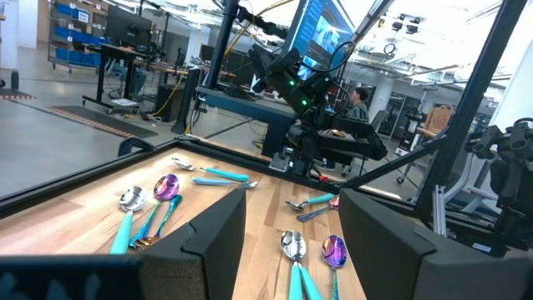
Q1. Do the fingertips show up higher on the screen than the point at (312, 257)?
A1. Yes.

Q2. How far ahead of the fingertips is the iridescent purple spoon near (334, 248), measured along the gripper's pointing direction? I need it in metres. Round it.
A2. 0.28 metres.

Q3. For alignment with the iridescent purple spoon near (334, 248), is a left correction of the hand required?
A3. No.

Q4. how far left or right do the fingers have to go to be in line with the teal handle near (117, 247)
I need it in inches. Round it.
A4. Left 8 inches.

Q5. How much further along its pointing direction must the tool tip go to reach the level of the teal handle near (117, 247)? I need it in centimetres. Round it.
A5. 18 centimetres.

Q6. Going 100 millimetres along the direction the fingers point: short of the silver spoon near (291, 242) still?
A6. Yes.

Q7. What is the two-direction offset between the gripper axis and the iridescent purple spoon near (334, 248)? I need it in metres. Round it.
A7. Right 0.10 metres and down 0.25 metres.

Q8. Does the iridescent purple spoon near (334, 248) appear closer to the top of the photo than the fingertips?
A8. No.

